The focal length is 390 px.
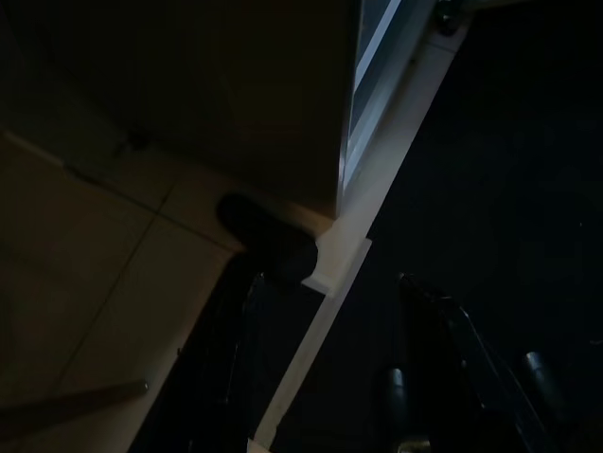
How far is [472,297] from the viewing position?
0.560 meters

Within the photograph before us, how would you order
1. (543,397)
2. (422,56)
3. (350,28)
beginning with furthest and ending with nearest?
(422,56)
(543,397)
(350,28)

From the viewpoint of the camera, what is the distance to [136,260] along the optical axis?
612 millimetres

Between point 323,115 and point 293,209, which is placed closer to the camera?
point 323,115

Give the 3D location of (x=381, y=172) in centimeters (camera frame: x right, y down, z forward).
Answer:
(13.0, -8.8, 62.2)

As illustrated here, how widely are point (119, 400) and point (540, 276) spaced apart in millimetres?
609

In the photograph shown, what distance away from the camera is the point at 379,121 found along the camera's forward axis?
0.597m

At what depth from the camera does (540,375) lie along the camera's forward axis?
51.4 centimetres

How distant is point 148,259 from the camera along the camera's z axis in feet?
2.005

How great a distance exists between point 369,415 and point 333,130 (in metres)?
0.397

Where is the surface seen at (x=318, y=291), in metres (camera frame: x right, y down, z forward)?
(0.026, 0.097, 0.580)

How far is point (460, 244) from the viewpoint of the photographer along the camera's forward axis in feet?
1.909

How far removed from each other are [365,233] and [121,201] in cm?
40.2

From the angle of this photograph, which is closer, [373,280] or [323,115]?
[323,115]

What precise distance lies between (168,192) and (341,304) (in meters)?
0.333

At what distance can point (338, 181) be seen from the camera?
44.5cm

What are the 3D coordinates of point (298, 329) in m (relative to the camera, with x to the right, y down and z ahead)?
(-0.004, 0.150, 0.566)

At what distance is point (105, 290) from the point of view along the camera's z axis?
1.981ft

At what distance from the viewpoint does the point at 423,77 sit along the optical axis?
2.182 feet

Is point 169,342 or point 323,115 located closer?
point 323,115

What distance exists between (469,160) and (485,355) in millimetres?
609

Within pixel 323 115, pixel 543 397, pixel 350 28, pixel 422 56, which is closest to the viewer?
pixel 350 28

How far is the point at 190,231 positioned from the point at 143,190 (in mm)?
111
